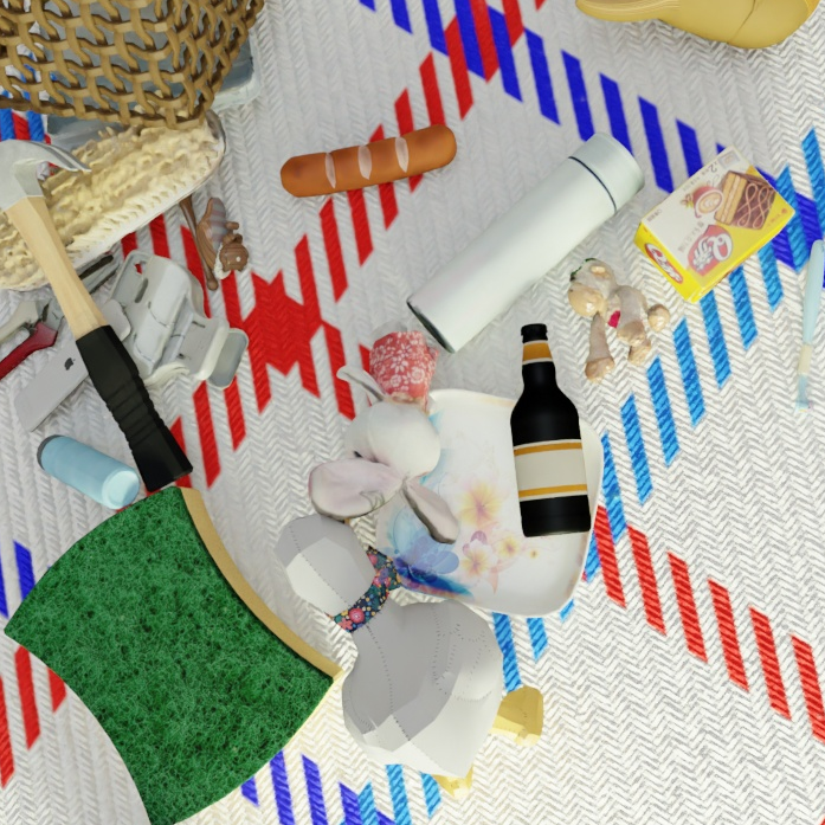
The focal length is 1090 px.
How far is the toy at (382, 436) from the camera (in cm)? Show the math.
Opposite edges: (421, 333), (423, 525)
Real size ≈ 16.4 cm
Size in pixels = √((423 - 421)² + (525 - 333)²) = 192 px
Distance from the camera = focal length × real size / size in pixels = 1090 × 16.4 / 192 = 93.1 cm
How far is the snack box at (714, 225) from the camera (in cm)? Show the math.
Opposite edges: (660, 273), (767, 180)
Real size ≈ 12.4 cm
Size in pixels = √((767 - 660)² + (273 - 180)²) = 142 px
Distance from the camera = focal length × real size / size in pixels = 1090 × 12.4 / 142 = 95.2 cm
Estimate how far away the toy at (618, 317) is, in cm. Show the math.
Opposite edges: (595, 259), (595, 382)
Real size ≈ 10.8 cm
Size in pixels = 382 - 259 = 123 px
Distance from the camera = focal length × real size / size in pixels = 1090 × 10.8 / 123 = 95.7 cm
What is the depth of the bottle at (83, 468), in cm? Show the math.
Opposite edges: (38, 444), (139, 497)
Real size ≈ 10.2 cm
Size in pixels = √((139 - 38)² + (497 - 444)²) = 114 px
Distance from the camera = focal length × real size / size in pixels = 1090 × 10.2 / 114 = 97.5 cm
